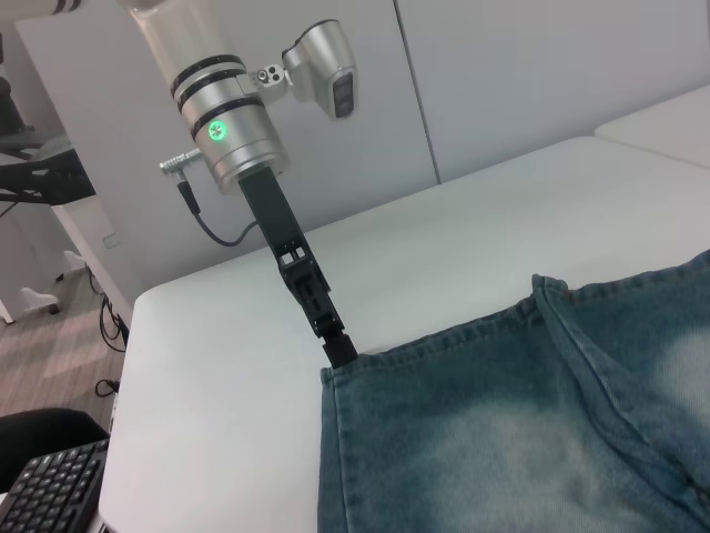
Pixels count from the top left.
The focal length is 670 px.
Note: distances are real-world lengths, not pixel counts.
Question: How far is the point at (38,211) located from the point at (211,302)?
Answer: 244.7 cm

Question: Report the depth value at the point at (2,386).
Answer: 226.9 cm

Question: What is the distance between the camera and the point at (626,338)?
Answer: 44.7 cm

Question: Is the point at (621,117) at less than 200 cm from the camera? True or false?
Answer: true

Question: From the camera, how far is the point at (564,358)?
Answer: 43.4 cm

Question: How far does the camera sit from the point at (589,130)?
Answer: 90.4 cm

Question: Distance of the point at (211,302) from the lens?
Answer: 72.9 cm

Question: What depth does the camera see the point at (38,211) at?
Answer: 284.7 cm

